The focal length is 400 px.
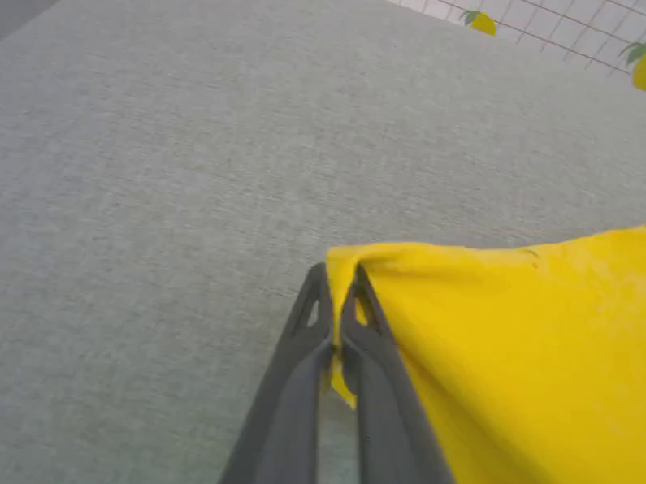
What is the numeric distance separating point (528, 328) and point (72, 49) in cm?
28.9

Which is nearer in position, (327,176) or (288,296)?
(288,296)

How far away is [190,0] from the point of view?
0.913 ft

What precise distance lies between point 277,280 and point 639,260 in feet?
0.59

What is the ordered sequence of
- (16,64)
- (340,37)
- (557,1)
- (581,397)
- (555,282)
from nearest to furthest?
(581,397)
(555,282)
(16,64)
(340,37)
(557,1)

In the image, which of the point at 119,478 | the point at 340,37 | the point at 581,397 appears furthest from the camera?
the point at 340,37

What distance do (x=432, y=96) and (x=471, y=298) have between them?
0.14m

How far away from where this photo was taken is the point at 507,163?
0.22 meters

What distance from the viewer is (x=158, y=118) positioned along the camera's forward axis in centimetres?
20.5

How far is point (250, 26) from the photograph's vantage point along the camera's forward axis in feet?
0.87

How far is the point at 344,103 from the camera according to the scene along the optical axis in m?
0.23

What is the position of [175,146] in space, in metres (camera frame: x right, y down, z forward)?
(-0.073, -0.047, 0.196)

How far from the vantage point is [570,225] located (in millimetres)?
204

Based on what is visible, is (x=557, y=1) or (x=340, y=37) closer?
(x=340, y=37)

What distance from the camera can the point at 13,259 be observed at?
15.4 cm

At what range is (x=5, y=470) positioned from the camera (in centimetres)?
11.8

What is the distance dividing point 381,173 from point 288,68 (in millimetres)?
95

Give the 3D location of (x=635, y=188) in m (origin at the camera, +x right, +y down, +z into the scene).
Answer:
(0.184, -0.032, 0.232)

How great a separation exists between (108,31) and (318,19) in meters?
0.14

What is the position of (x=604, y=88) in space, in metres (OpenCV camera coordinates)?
(0.221, -0.122, 0.310)

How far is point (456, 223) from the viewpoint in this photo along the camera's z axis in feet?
0.63

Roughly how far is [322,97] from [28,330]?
0.590 feet

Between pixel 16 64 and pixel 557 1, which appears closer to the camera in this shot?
pixel 16 64
